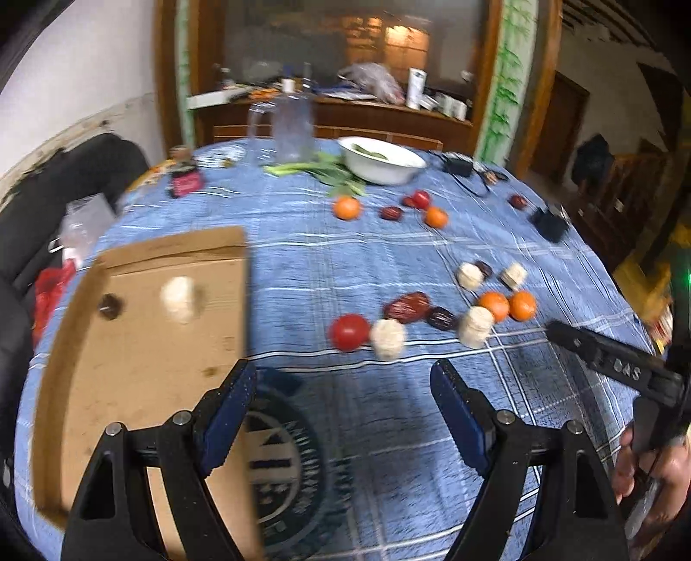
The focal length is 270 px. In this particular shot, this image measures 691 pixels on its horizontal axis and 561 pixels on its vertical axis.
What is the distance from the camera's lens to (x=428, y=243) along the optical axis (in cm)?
31.9

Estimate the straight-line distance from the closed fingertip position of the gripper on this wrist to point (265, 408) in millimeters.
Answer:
82

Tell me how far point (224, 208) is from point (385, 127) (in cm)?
76.4

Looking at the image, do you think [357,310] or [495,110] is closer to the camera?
[357,310]

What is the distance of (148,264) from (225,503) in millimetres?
259

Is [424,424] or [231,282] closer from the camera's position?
[424,424]

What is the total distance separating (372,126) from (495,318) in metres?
0.879

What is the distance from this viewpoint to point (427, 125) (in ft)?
2.663

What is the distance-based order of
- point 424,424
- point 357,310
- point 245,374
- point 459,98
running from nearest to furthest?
point 245,374 < point 424,424 < point 357,310 < point 459,98

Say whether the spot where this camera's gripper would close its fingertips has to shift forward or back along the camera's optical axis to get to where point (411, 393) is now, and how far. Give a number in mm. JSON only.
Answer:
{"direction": "forward", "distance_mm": 55}

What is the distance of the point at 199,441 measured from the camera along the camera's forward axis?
0.063 m

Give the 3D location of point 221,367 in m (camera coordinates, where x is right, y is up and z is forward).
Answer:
(-0.096, -0.060, 0.186)

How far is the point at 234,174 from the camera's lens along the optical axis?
0.433 metres

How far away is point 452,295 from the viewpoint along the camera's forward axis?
0.262 metres

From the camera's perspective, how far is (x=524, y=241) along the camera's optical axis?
355 mm

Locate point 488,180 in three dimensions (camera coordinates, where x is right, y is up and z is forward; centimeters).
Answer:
(33.3, 25.6, 51.1)

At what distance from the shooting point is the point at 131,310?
208mm

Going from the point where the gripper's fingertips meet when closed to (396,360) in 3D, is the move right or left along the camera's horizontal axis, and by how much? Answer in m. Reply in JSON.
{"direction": "right", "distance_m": 0.042}

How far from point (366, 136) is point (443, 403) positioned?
99.4 cm

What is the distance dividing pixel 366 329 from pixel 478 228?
0.915 feet

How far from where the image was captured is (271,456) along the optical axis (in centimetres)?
14.5

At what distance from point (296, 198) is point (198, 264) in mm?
177

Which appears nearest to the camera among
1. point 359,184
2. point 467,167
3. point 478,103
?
point 359,184

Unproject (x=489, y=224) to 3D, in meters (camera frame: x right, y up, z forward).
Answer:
(0.234, 0.108, 0.376)

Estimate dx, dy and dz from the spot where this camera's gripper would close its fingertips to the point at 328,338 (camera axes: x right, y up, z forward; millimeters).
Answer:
(-13, -4, 85)

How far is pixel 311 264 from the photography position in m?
0.276

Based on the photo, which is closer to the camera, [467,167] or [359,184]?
[359,184]
